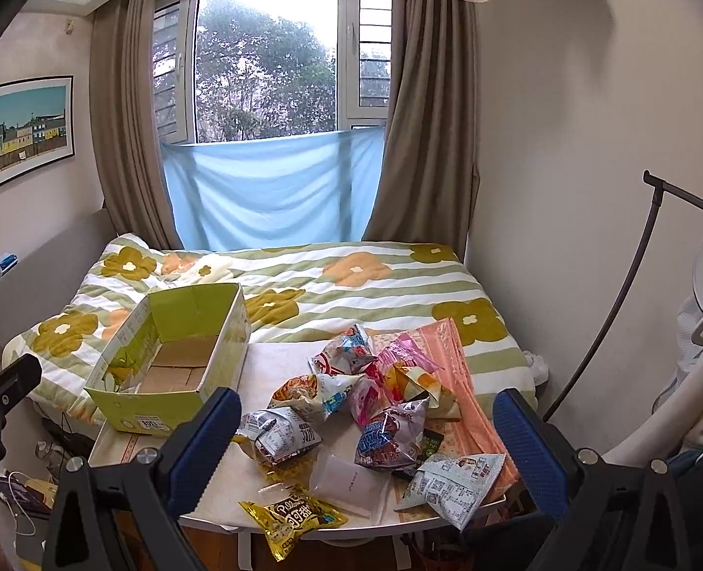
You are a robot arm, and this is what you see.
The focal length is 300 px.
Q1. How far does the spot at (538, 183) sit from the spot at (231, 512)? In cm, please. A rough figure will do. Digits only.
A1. 110

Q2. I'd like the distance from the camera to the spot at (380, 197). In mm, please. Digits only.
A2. 1386

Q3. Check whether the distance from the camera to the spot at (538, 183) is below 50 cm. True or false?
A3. false

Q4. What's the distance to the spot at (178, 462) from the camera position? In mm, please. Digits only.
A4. 65

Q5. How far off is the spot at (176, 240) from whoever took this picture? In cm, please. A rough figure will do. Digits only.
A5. 142

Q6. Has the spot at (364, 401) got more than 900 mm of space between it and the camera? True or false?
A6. false

